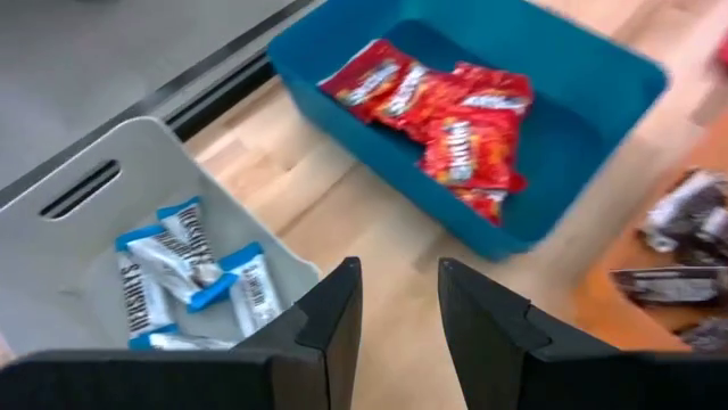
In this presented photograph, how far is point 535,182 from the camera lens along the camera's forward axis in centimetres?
30.2

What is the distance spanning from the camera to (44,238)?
248 millimetres

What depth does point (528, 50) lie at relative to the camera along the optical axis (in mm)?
325

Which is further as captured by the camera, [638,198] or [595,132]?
[595,132]

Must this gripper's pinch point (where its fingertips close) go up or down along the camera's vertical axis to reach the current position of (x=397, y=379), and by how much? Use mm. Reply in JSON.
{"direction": "down", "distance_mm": 96}

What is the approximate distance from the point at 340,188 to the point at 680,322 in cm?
26.1

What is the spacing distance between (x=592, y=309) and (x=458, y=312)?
194mm

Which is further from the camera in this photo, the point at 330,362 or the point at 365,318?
the point at 365,318

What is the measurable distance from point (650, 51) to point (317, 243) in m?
0.369

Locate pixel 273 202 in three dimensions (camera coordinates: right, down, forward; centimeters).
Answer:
(-7.8, -0.5, 30.8)

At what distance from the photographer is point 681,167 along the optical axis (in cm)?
29.8

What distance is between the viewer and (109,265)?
0.284m

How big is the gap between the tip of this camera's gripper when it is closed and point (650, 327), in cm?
16.9

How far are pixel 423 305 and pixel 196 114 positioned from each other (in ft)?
0.853

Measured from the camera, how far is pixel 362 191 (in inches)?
12.14

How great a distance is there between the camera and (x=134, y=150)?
26.0 centimetres

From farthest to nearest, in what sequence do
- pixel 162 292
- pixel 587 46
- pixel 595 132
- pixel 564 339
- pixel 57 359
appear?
pixel 595 132 → pixel 587 46 → pixel 162 292 → pixel 564 339 → pixel 57 359

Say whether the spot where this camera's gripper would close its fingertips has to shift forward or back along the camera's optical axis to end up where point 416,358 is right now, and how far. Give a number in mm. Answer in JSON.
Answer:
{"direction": "forward", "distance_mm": 141}

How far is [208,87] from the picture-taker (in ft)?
1.136

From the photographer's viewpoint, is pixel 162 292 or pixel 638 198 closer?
pixel 162 292

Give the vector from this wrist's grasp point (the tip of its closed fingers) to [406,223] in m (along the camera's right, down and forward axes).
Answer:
(0.021, -0.007, 0.184)

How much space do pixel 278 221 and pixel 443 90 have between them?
182mm

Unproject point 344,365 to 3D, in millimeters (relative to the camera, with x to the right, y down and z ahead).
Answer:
(-5, 32, 74)

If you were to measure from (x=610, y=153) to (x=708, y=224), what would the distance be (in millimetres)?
86

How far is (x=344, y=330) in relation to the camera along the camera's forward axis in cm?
7.2

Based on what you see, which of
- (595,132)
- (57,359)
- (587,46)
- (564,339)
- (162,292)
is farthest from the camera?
(595,132)

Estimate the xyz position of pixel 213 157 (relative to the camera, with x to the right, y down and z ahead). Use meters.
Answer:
(-0.139, -0.046, 0.331)
